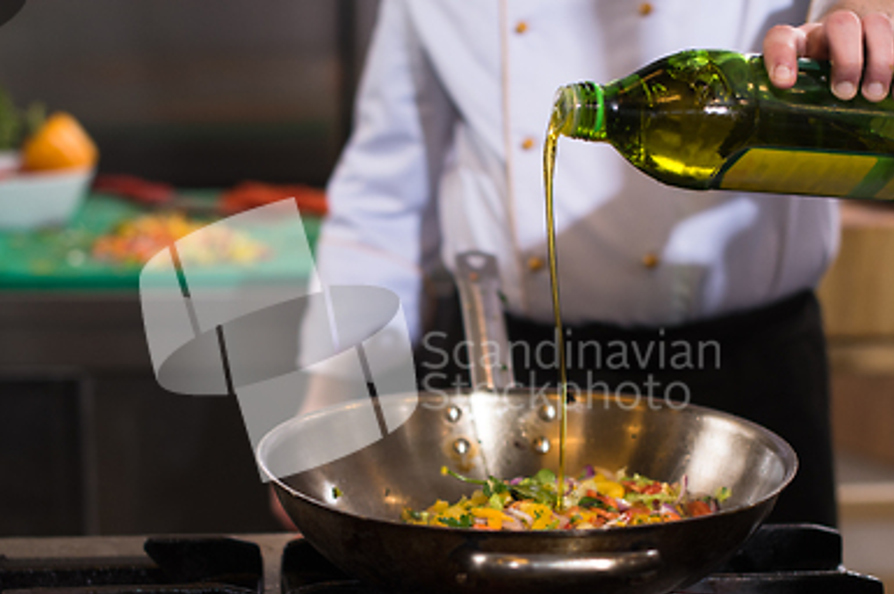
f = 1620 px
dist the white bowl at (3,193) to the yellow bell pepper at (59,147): 12 cm
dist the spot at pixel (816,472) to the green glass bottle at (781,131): 42 cm
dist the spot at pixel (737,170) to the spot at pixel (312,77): 136 cm
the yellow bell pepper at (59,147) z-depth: 208 cm
